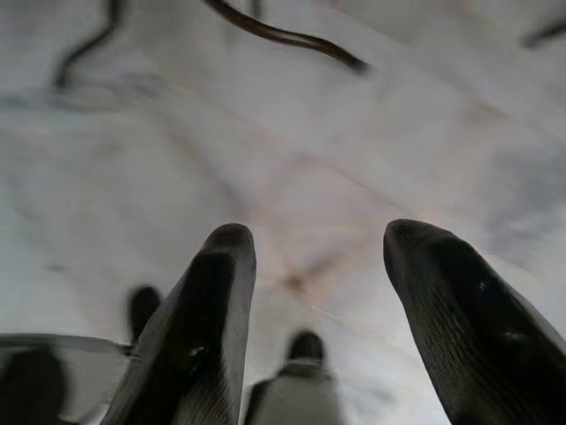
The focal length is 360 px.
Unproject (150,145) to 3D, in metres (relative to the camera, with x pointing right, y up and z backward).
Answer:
(-0.296, 0.140, -0.801)

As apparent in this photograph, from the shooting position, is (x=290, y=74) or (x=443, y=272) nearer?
(x=443, y=272)

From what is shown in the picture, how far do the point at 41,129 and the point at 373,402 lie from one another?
0.910m

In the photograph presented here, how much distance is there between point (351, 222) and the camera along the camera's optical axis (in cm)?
68.1

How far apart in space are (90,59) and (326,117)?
0.578 m

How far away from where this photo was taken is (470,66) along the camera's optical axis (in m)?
0.805

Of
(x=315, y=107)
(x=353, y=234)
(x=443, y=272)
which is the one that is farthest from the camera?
(x=315, y=107)

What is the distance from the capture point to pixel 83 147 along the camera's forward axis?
2.671 ft

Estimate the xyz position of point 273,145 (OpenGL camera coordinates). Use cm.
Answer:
(-1.9, 13.4, -76.9)

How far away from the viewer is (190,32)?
2.762 ft

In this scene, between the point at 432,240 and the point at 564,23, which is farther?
the point at 564,23

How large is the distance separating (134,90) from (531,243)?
34.70 inches

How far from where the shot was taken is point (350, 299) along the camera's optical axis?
2.114ft

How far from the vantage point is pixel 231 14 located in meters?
0.603

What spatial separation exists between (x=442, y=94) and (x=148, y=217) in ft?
2.313

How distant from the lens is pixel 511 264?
0.630 meters

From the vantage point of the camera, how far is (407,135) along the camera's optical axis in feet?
2.519

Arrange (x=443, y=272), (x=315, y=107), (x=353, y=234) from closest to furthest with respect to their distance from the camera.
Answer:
(x=443, y=272)
(x=353, y=234)
(x=315, y=107)

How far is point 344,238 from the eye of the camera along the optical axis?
672mm

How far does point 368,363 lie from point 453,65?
666 mm

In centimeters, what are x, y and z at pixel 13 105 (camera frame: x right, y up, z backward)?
(-63.6, 24.2, -84.3)

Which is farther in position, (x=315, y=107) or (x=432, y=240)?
(x=315, y=107)

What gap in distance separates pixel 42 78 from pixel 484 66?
1029 mm
